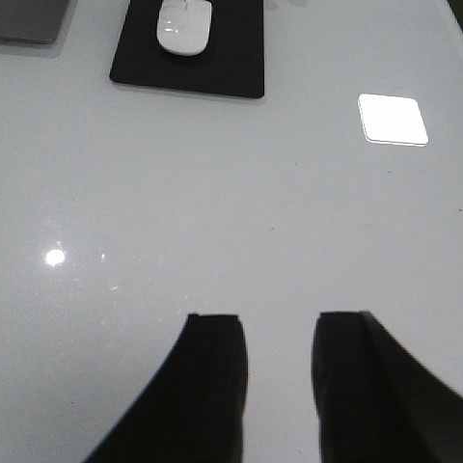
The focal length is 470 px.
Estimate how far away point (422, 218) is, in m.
0.456
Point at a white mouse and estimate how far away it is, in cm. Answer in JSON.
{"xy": [182, 28], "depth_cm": 53.4}
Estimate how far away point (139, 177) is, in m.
0.432
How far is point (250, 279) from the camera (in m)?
0.390
